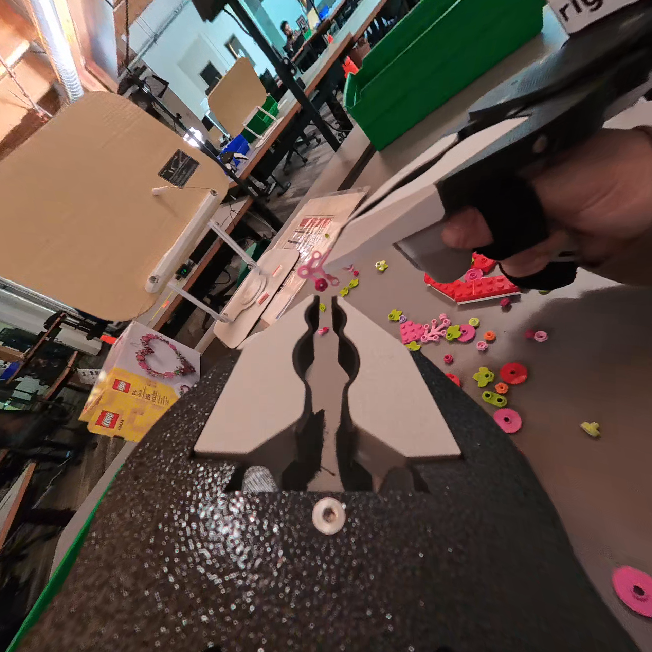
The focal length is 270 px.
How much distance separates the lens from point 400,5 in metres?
4.191

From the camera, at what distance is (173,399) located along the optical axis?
43.4 cm

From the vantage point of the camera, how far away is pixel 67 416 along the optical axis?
3.286m

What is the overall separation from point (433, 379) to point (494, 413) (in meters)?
0.140

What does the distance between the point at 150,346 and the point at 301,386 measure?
50.8 centimetres

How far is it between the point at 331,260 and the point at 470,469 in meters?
0.110

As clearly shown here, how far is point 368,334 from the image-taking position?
0.338ft

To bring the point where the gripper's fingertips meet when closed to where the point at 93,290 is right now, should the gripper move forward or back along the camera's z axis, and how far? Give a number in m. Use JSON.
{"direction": "forward", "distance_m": 0.230}

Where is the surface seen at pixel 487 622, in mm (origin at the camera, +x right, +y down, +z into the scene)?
(23, 42, 39)

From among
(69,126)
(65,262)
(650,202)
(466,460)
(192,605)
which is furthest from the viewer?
(69,126)

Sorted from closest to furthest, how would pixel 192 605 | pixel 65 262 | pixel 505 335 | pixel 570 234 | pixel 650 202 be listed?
1. pixel 192 605
2. pixel 650 202
3. pixel 570 234
4. pixel 505 335
5. pixel 65 262

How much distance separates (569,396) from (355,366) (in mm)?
165

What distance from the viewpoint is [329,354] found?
330mm

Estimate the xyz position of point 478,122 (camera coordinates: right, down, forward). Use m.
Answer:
(0.080, -0.107, 0.143)

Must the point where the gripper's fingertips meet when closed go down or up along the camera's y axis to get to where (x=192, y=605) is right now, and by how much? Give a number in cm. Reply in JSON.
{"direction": "down", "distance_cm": 5.6}

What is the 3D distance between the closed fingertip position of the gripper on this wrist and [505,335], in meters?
0.154

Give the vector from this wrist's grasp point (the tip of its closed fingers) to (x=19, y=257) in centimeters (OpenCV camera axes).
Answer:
(-39.2, -7.2, 19.7)

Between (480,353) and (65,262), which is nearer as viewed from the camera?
(480,353)

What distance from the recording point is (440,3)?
0.495 m

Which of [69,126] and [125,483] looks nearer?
[125,483]

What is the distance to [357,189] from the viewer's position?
1.651 ft

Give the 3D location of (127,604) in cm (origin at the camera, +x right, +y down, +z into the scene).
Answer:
(-2.9, 4.1, 4.0)

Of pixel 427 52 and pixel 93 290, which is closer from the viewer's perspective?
pixel 93 290

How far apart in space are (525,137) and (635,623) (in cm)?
20.8

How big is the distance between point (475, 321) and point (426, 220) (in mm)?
144

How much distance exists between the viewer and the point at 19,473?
3.290m

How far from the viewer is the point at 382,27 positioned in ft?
14.818
